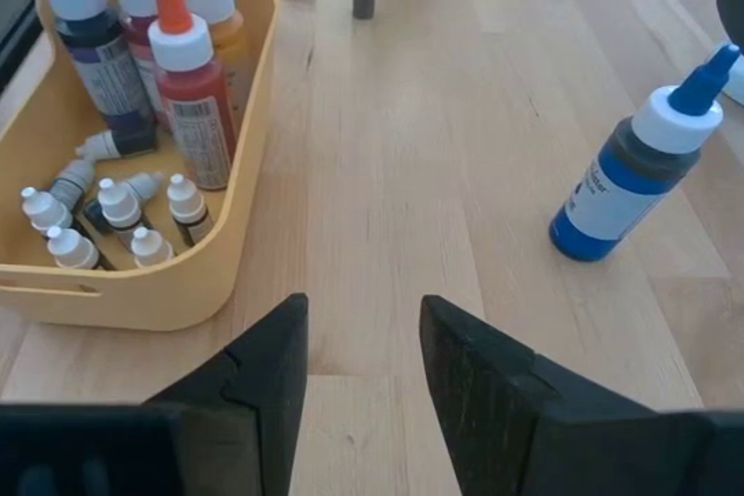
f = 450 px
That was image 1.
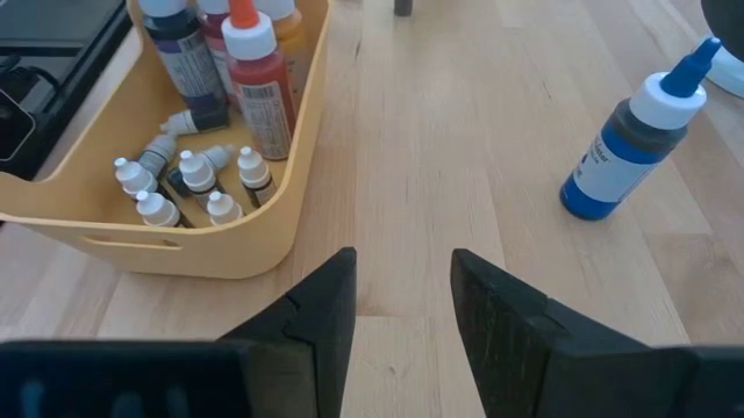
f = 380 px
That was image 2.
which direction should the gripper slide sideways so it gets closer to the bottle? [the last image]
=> Right
